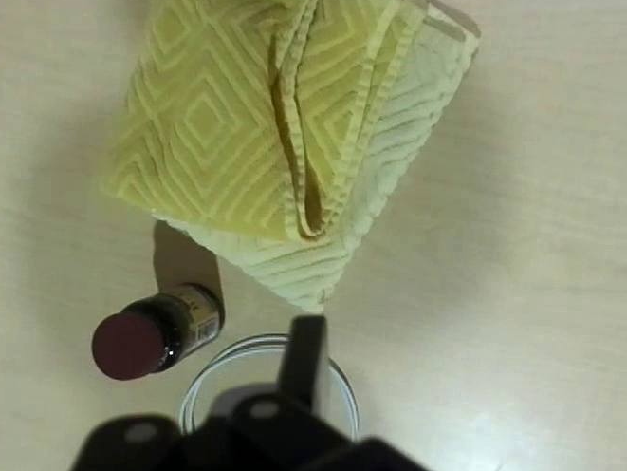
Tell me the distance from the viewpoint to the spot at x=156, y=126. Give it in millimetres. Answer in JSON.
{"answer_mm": 450}
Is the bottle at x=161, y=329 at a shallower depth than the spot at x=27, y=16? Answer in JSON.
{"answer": true}
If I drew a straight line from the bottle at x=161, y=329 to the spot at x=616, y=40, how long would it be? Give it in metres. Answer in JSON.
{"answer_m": 0.321}
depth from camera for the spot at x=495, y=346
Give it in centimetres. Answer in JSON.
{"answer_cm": 44.8}
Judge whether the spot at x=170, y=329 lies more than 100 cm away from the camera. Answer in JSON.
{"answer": false}
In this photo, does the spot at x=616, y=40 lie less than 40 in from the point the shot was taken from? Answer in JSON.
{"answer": true}
